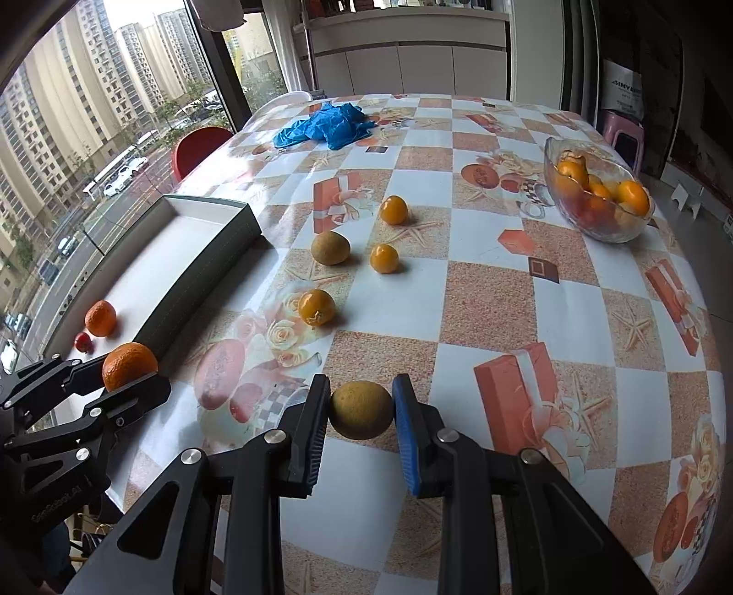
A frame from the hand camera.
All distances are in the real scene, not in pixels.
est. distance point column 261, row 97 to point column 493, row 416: 69.5 inches.
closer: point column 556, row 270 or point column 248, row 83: Point column 556, row 270.
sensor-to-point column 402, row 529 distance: 4.2 inches.
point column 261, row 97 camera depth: 46.3 inches.
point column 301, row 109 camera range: 19.6 inches.
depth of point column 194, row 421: 6.2 inches.
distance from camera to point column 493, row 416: 5.2 inches.
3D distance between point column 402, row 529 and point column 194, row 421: 5.7 inches.
